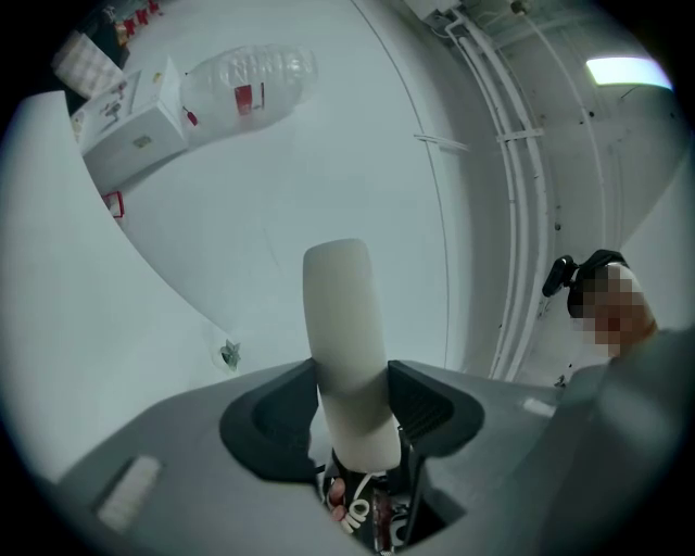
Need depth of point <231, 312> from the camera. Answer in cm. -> 58.8
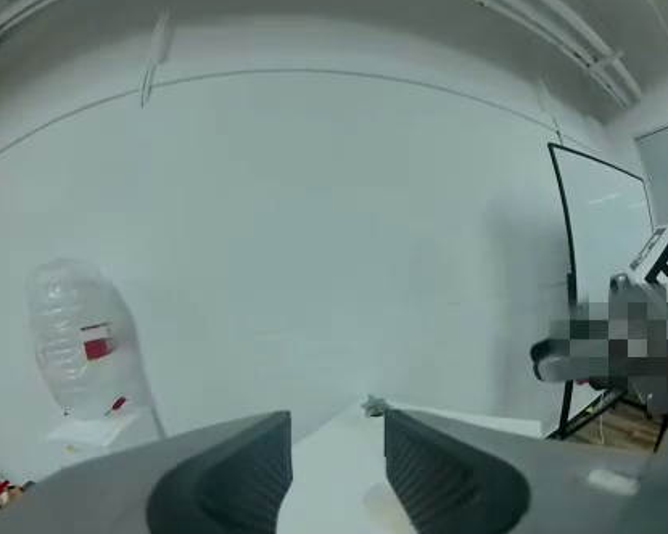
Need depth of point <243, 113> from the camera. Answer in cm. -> 85.2
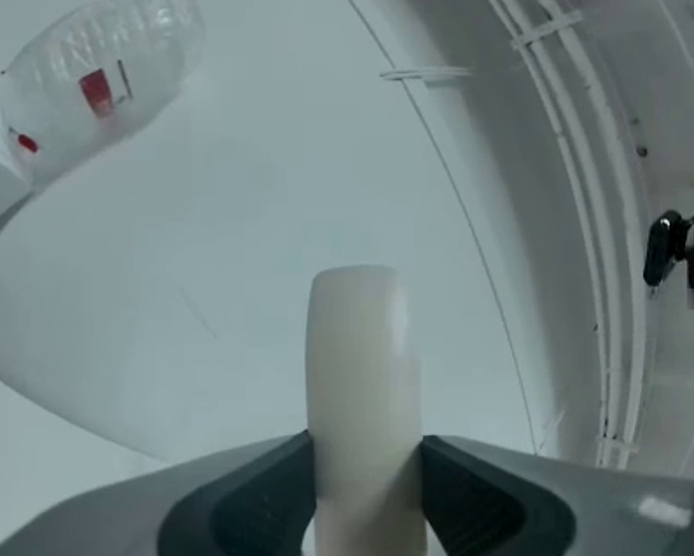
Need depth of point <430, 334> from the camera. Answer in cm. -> 95.8
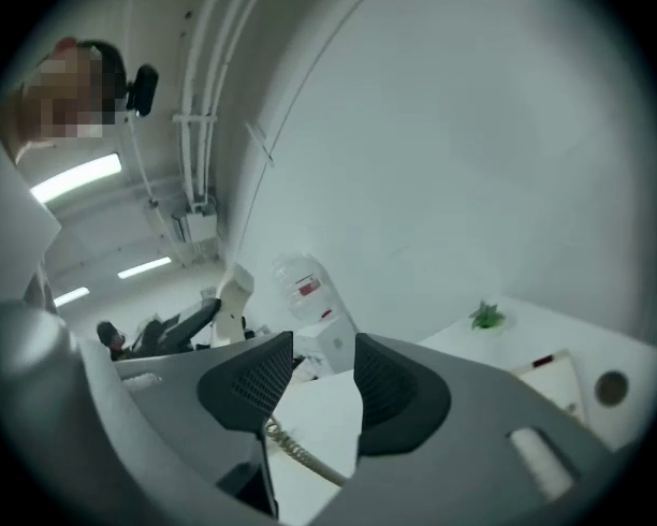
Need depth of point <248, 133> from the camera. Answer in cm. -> 123.7
